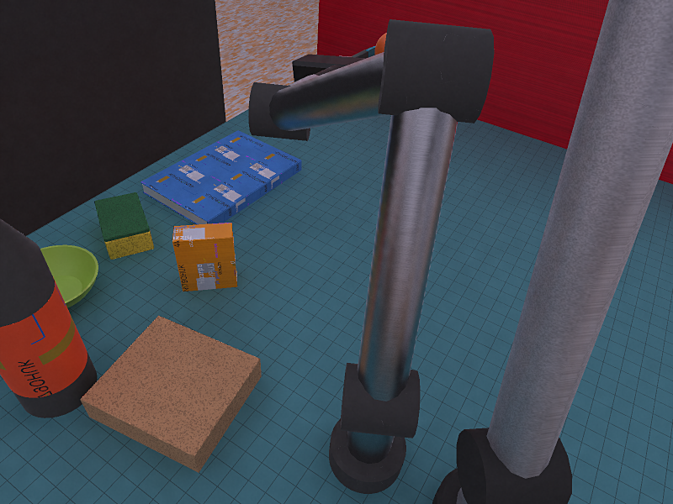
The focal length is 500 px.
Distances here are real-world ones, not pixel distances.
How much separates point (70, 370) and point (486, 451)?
0.398 m

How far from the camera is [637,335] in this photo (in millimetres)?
656

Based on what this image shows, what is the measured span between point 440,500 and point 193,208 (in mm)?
519

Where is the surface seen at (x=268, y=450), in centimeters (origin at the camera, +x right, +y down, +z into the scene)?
(-6.9, 20.3, 51.0)

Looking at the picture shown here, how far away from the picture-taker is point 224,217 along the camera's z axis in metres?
0.761

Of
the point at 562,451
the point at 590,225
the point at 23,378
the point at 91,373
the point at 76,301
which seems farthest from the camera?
the point at 76,301

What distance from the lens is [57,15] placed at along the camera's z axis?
96.5cm

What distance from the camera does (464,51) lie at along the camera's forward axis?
0.953 feet

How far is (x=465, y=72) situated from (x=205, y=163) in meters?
0.627

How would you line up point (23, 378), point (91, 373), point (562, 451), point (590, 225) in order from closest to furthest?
1. point (590, 225)
2. point (562, 451)
3. point (23, 378)
4. point (91, 373)

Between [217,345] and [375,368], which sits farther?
[217,345]

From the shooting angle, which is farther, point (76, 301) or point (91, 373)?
point (76, 301)

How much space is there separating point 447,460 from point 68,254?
1.749 feet

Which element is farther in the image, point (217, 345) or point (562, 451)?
point (217, 345)

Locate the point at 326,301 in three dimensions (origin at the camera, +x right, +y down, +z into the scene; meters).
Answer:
(-0.013, 0.065, 0.663)

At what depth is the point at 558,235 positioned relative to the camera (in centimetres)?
28.1

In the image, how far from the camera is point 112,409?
492 millimetres

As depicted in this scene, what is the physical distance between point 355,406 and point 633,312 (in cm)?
48.4

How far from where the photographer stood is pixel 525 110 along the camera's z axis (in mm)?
1002

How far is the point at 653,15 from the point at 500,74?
0.832 m

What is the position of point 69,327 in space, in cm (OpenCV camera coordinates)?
(-25.8, 7.3, 48.3)

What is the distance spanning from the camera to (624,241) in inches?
10.53

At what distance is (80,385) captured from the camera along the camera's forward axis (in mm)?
519
